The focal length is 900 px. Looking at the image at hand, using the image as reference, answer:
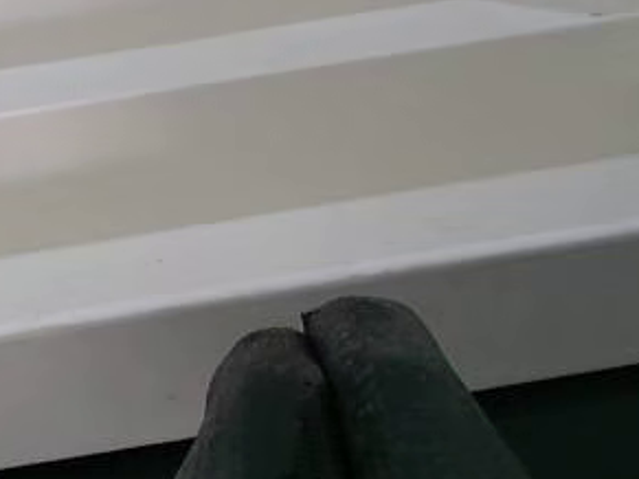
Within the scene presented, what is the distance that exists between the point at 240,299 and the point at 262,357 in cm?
3.6

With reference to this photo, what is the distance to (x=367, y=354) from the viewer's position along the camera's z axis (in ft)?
0.261

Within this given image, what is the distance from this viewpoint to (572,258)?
0.396 ft

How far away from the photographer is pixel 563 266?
12.2cm

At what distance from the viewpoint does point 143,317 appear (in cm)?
11.7

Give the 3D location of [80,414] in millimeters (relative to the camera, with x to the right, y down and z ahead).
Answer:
(-34, 25, 125)

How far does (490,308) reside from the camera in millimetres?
124

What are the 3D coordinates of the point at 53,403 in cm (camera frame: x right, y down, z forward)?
(-3.7, 2.3, 12.3)

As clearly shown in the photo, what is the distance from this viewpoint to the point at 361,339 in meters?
0.082

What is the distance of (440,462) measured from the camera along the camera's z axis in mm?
67

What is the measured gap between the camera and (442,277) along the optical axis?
120 millimetres

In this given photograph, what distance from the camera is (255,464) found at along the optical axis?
67 millimetres

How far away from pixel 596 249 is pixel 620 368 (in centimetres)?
3.6

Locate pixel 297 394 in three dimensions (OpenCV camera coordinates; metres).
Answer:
(-0.002, 0.013, 0.074)
